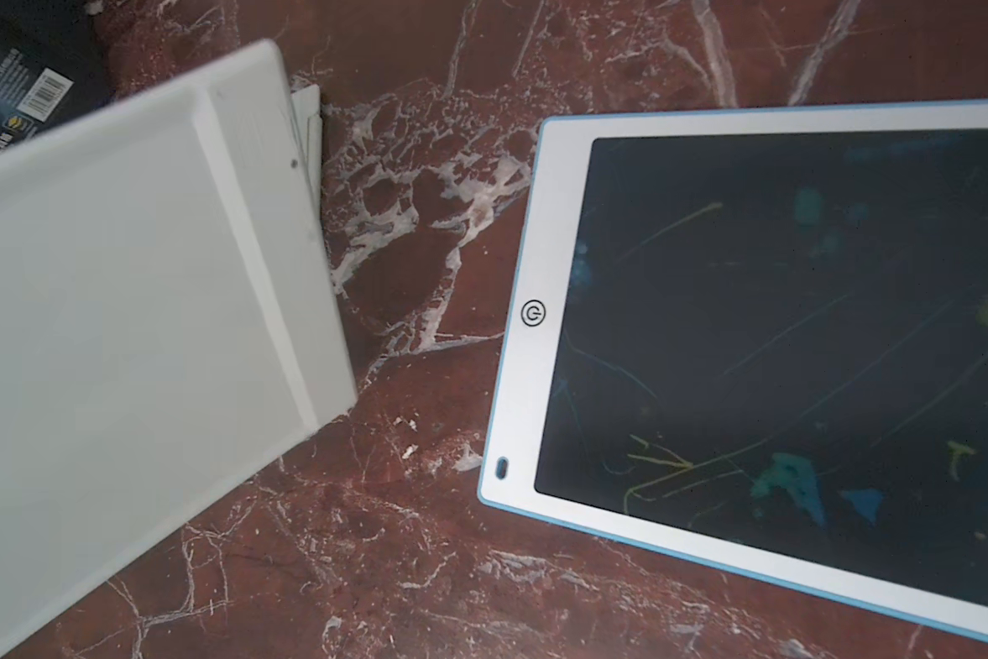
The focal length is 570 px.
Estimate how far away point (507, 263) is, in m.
0.30
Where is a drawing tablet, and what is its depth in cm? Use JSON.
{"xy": [890, 364], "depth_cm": 22.5}
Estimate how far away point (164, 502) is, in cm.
21.7
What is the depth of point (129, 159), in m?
0.15
